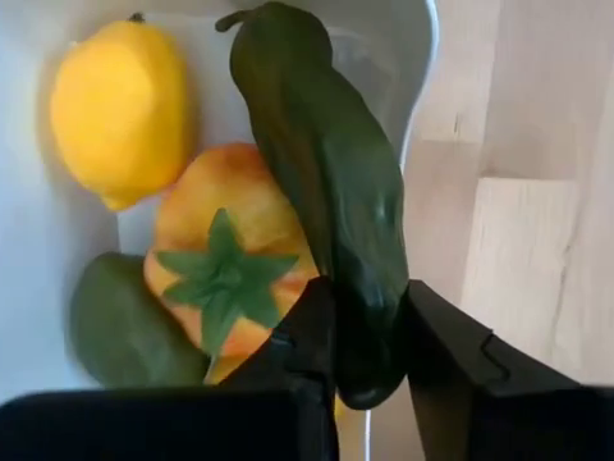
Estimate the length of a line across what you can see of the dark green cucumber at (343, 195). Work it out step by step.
Physical size: about 2.9 cm
Edge pixels: (297, 212), (400, 176)
Apparent size = sqrt((400 - 297)^2 + (212 - 176)^2) = 109 px
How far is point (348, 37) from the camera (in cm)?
16.9
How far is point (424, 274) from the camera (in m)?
0.20
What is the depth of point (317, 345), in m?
0.07
